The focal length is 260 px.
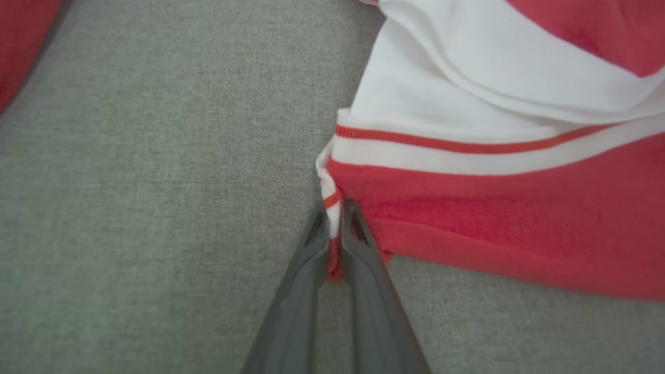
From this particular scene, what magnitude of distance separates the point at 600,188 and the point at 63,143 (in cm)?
21.7

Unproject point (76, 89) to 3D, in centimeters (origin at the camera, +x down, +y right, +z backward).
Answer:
(-3.9, -10.3, -9.9)

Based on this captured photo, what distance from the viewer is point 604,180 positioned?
0.109m

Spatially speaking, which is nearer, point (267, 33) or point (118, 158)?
point (118, 158)

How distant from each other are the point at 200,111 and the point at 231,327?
0.079 meters

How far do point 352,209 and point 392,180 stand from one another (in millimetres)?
21

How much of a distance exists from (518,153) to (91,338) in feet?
0.538

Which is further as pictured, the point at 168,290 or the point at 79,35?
the point at 79,35

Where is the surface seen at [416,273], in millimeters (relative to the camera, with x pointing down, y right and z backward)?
(32, 30, -95)

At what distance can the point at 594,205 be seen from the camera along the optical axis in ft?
0.350

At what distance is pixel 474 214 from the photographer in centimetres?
10.3

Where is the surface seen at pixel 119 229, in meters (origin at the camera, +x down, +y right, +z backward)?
(0.014, -0.071, -0.085)

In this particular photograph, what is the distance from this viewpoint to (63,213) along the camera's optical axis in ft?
0.278

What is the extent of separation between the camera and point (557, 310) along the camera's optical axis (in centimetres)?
9.5

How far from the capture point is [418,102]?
10.8cm

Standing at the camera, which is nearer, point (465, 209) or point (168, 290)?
point (168, 290)

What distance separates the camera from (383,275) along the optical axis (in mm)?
68

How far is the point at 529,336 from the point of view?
0.300 feet

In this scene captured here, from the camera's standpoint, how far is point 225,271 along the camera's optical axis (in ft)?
0.280

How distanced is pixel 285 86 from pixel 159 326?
9.6cm

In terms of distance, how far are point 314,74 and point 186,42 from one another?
2.31 inches
